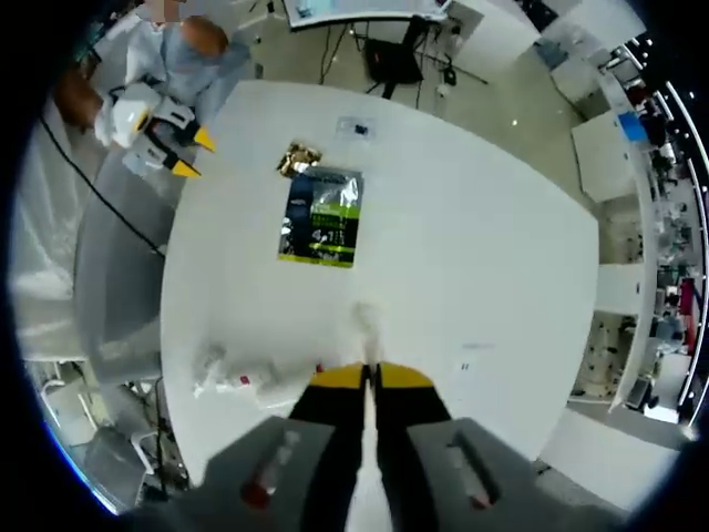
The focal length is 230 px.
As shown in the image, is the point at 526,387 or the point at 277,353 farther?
the point at 526,387

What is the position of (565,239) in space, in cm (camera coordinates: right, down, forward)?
(54.2, -5.4, 47.2)

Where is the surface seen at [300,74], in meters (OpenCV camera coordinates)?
(-0.434, -1.169, 1.077)

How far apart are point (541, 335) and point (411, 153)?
0.52 m

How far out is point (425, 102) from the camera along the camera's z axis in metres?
1.24

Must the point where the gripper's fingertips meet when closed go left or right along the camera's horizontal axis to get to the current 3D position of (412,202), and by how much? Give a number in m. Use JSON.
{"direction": "right", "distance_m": 0.062}

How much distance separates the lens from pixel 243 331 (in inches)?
12.65

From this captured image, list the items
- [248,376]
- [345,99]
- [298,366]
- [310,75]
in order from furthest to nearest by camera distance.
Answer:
[310,75]
[345,99]
[298,366]
[248,376]

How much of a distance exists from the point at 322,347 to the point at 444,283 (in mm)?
231

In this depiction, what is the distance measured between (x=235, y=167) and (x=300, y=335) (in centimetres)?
30.1

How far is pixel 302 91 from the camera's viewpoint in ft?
1.16

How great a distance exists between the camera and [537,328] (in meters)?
0.44

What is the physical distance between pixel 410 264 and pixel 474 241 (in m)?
0.14

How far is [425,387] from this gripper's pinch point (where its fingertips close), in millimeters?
51

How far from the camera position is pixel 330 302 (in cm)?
35.1

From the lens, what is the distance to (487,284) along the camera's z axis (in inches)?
16.03

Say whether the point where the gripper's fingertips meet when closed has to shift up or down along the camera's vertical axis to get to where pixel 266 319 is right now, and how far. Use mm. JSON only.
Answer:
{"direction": "down", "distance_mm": 39}

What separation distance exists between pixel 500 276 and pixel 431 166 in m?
0.25

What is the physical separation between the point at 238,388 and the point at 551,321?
70.3cm

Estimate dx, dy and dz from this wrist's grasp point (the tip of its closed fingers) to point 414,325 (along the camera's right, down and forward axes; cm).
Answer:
(6.5, 5.5, 24.8)

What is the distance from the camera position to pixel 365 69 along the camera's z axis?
3.809 ft

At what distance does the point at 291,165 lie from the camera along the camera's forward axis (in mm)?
344

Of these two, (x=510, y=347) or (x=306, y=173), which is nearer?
(x=306, y=173)

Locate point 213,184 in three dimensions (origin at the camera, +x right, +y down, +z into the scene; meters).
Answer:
(-0.268, -0.129, 0.318)

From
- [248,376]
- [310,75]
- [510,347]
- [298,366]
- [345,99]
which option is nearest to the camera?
[248,376]

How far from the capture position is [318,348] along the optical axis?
1.128 feet

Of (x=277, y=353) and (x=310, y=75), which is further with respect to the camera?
(x=310, y=75)
